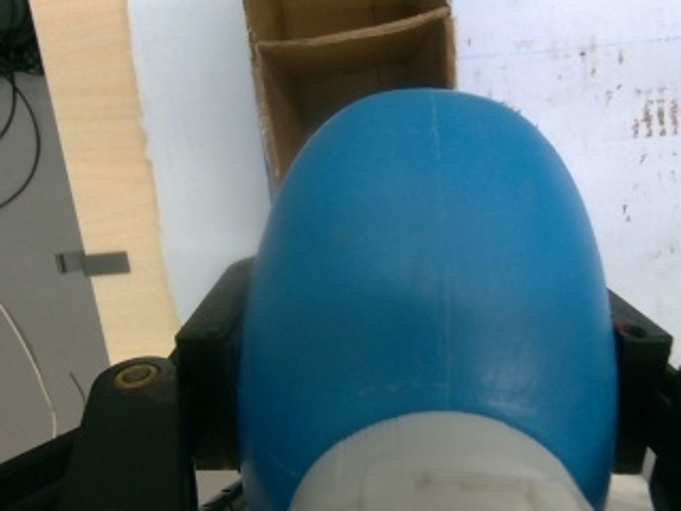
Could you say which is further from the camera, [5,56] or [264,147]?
[5,56]

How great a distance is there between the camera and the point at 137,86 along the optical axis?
1.352 ft

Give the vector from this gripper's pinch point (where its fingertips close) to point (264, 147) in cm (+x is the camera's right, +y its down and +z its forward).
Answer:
(-5.3, -6.4, 13.2)

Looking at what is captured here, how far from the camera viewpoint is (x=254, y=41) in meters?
0.232

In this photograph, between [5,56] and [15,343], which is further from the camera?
[15,343]

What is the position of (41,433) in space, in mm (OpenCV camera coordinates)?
(-788, 470, 1235)

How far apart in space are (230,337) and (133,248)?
41.4 cm

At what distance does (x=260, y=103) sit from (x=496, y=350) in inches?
8.19

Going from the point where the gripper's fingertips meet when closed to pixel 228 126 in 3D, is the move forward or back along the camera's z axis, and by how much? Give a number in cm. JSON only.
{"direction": "forward", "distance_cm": 29.8}

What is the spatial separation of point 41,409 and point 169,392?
4.682 ft

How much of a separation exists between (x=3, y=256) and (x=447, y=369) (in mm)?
1349

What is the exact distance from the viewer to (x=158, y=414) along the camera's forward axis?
6.3 cm

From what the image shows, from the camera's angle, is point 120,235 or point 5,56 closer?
point 120,235

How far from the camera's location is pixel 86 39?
16.05 inches

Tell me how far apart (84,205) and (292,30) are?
0.252 m

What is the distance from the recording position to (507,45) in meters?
0.378

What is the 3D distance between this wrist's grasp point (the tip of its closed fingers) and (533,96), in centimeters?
34.2

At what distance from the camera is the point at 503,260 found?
6.8 centimetres

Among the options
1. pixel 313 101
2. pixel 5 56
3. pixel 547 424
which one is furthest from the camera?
pixel 5 56

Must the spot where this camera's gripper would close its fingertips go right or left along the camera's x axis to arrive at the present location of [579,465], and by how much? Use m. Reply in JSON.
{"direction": "right", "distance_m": 0.020}

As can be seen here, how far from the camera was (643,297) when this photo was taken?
42.3cm

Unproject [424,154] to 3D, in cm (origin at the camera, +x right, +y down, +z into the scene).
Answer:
(1.4, -1.7, 7.6)

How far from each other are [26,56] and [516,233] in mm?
1247

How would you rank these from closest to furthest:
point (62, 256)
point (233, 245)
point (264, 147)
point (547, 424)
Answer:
point (547, 424)
point (264, 147)
point (233, 245)
point (62, 256)

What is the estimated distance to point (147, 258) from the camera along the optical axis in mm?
450

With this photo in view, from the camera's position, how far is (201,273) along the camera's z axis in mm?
442

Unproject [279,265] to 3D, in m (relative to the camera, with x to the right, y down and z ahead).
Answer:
(-0.010, 0.002, 0.075)
